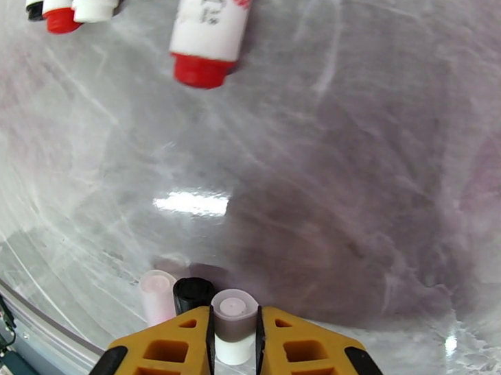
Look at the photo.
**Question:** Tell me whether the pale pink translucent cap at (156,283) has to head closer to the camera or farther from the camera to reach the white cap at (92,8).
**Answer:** Closer.

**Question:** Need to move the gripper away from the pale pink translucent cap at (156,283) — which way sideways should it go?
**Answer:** Right.

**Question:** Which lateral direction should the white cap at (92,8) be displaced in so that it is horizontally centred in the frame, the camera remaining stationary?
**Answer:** Right.

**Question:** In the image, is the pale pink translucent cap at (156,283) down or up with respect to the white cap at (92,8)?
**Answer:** Down.

